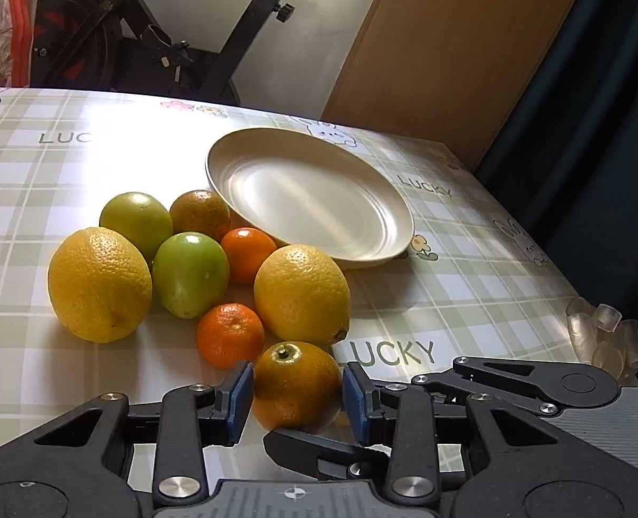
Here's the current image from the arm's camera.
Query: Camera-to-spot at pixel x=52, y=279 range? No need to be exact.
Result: 6 inches
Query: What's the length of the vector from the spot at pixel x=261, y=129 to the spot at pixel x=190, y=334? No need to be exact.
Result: 9 inches
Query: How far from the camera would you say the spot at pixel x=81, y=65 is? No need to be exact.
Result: 36 inches
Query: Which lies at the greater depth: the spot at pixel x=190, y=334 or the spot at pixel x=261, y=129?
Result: the spot at pixel x=261, y=129
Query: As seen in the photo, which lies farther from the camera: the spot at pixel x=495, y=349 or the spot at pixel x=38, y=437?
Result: the spot at pixel x=495, y=349
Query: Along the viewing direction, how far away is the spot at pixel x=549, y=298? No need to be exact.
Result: 16 inches
